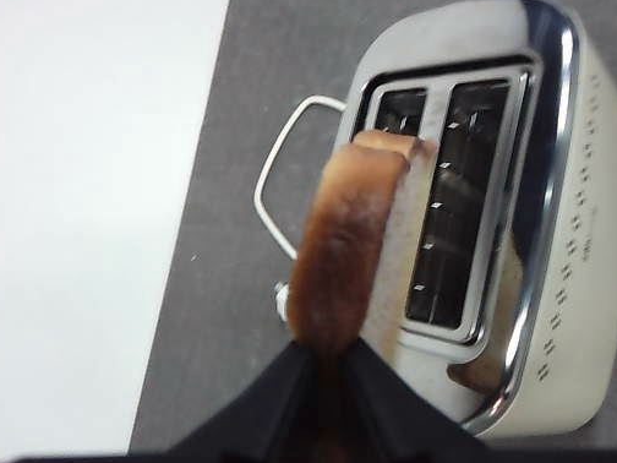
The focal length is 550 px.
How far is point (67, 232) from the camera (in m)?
0.69
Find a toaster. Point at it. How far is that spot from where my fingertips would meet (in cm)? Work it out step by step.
Where the fingertips would meet: pixel (327, 344), depth ≈ 13.3 cm
Toaster: pixel (523, 252), depth ≈ 27.4 cm
Ahead = object depth - fingertip depth = 27.4 - 13.3 = 14.1 cm
Right of the fingertips ≈ 9.6 cm
Down from the fingertips ≈ -1.7 cm
Total distance = √(ahead² + right² + down²) = √(14.1² + 9.6² + (-1.7)²) = 17.1 cm
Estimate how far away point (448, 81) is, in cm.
33.2
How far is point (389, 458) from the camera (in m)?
0.07
